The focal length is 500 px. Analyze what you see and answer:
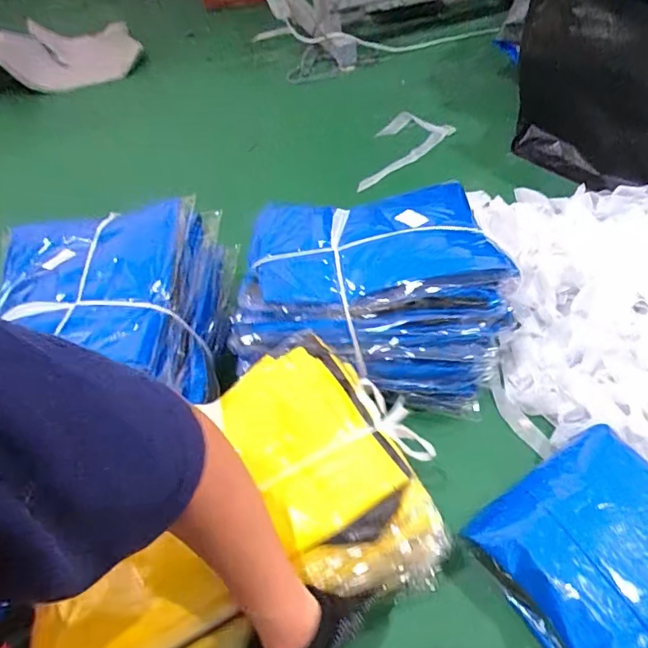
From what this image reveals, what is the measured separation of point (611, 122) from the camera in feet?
3.411

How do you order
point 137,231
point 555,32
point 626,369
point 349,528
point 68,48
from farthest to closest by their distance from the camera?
point 68,48 > point 555,32 > point 137,231 > point 626,369 > point 349,528

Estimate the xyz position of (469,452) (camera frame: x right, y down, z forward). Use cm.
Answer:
(20.8, 18.3, 67.5)

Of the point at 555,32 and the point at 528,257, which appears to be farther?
the point at 555,32

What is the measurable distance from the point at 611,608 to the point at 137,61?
2.114 m

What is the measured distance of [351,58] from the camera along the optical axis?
1.565m

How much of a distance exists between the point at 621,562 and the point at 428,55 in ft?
4.980

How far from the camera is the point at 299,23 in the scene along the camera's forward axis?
71.19 inches

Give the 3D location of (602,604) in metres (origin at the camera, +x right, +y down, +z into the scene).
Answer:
(0.282, 0.285, 0.459)

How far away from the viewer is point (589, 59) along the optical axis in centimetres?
97.9

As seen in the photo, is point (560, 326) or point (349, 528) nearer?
point (349, 528)

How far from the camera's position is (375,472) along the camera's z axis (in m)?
0.462

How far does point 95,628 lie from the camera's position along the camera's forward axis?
40.5 cm

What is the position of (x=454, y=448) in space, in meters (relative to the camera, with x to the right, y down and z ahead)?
(0.188, 0.178, 0.681)

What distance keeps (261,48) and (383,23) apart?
1.524 feet

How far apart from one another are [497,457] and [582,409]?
13.8 cm

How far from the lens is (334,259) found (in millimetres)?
662

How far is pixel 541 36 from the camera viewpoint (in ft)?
3.322

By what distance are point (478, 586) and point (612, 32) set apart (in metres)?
1.014

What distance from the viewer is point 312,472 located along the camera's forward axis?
0.473 meters

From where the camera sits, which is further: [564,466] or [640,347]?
[640,347]

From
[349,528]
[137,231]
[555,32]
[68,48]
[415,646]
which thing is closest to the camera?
[349,528]

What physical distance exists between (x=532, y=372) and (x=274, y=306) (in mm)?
417
